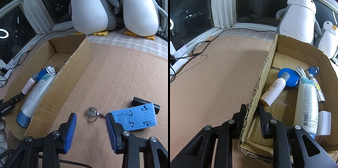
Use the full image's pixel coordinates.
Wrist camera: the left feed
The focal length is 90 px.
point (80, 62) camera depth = 19.7 centimetres
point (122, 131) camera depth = 7.1 centimetres
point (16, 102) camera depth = 21.7 centimetres
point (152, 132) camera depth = 10.8 centimetres
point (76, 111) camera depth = 17.8 centimetres
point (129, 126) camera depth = 12.0 centimetres
